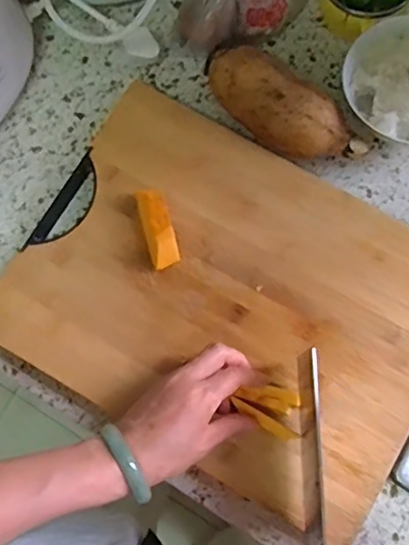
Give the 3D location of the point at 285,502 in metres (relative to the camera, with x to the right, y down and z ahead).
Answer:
(0.071, 0.202, 0.473)

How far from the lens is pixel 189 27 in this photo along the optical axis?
0.567 m

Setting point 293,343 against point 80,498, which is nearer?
point 80,498

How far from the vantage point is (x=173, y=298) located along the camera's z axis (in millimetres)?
522

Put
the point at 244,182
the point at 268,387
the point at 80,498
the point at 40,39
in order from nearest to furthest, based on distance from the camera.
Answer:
the point at 80,498 → the point at 268,387 → the point at 244,182 → the point at 40,39

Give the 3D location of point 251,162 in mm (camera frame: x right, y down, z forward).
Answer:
(47, -108, 547)

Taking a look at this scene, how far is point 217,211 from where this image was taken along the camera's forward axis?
1.777 feet

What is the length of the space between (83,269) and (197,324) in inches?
4.76

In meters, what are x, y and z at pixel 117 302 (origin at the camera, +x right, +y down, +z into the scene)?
(-0.081, 0.028, 0.521)

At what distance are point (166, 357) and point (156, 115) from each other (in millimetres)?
243

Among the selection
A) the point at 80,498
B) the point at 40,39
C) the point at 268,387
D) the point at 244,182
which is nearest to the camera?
the point at 80,498

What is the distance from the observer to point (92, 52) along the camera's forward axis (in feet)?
1.984

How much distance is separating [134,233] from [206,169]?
0.095 m

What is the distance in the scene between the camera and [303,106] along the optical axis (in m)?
0.514

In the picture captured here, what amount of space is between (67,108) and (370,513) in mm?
502

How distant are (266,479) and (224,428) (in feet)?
0.237

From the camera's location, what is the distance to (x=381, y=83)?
0.525 metres

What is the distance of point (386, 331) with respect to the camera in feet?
1.632

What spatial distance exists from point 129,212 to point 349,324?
236 mm

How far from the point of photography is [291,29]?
60.2 cm

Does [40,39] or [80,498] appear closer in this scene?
[80,498]

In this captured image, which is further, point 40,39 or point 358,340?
point 40,39

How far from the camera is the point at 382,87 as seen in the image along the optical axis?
525mm
